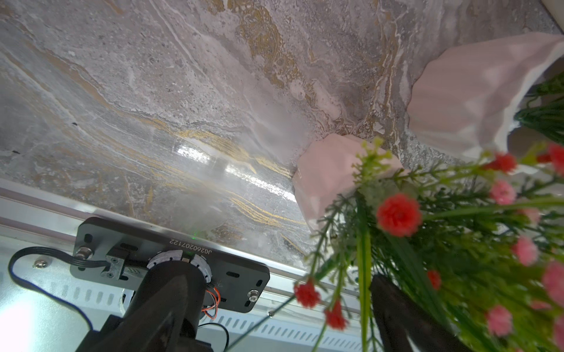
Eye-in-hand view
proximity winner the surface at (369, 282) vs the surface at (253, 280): the surface at (369, 282)
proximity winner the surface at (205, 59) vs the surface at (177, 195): the surface at (205, 59)
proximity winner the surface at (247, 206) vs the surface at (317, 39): the surface at (317, 39)
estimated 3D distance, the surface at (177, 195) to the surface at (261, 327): 0.219 m
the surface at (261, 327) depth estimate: 0.282 m
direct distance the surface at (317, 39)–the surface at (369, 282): 0.167 m
